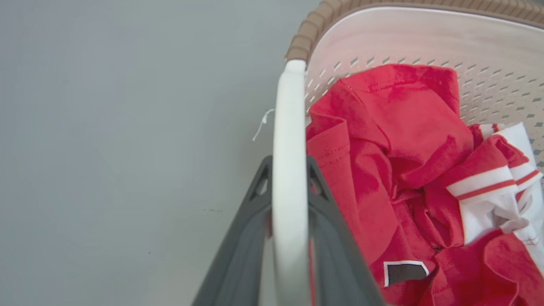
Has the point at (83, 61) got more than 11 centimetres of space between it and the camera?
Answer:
yes
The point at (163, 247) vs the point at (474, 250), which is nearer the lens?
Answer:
the point at (474, 250)
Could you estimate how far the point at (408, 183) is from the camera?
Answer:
17.0 centimetres
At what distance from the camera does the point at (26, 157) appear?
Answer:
23.1 centimetres
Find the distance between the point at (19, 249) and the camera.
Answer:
21.1 centimetres
